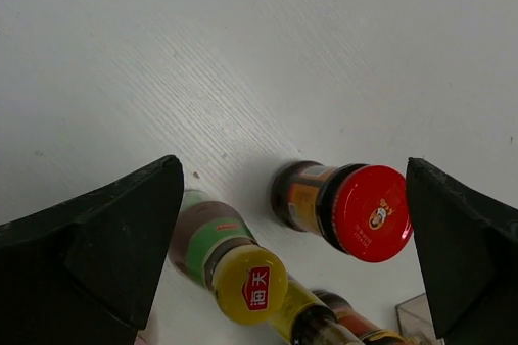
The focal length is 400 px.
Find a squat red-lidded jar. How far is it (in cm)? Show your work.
Location: (354, 205)
Edges: (339, 249), (343, 166)
Apparent size = √((343 − 339)² + (249 − 166)²) = 83 px
Physical size ≈ 5.6 cm
Depth = focal length × physical size / apparent size = 400 × 5.6 / 83 = 27.0 cm
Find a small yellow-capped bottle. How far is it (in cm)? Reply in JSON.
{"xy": [216, 249], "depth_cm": 19.5}
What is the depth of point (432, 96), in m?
0.472
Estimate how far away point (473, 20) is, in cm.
51.0
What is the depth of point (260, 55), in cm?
38.3
